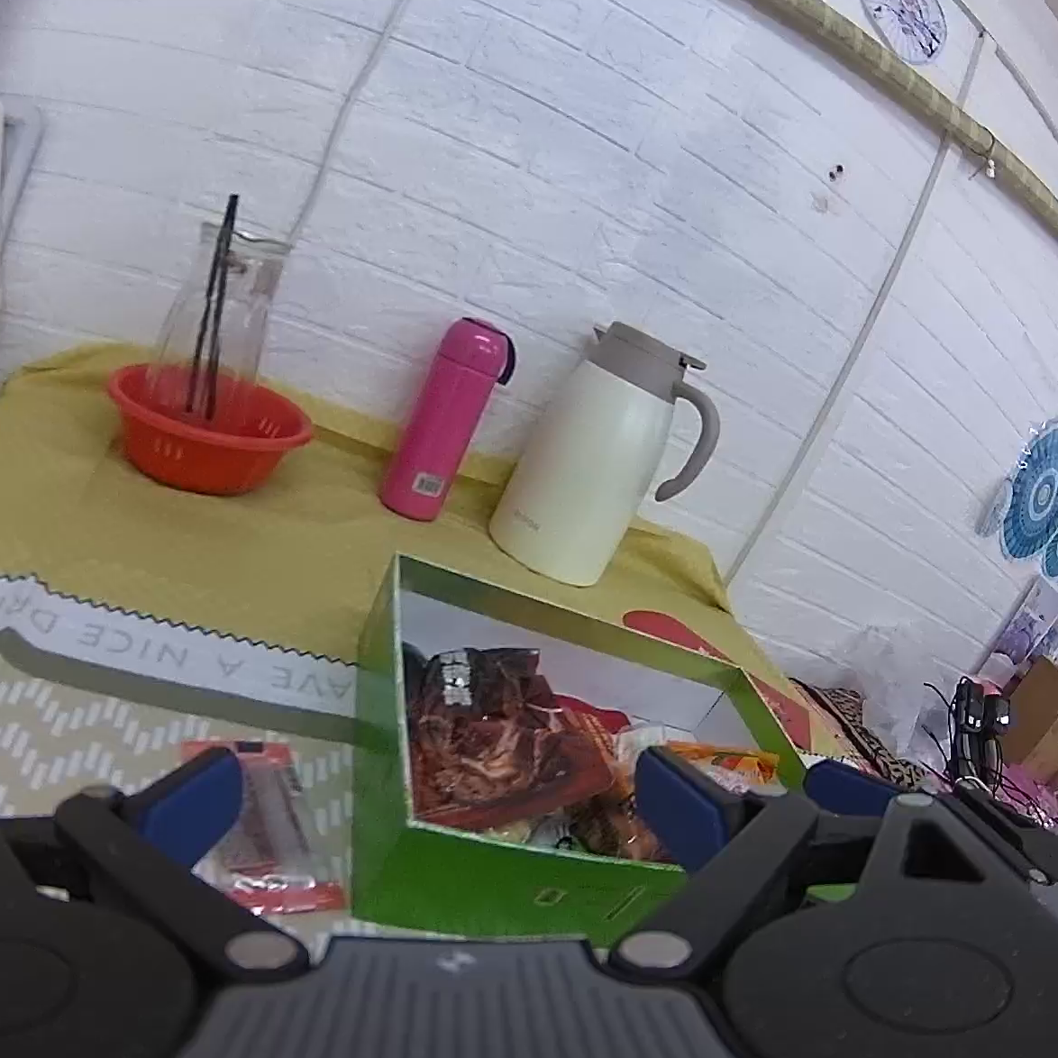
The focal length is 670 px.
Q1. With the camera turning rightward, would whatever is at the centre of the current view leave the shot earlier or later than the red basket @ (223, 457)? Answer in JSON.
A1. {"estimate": "later"}

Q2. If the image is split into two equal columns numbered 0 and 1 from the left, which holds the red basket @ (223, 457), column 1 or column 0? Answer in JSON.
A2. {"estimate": "column 0"}

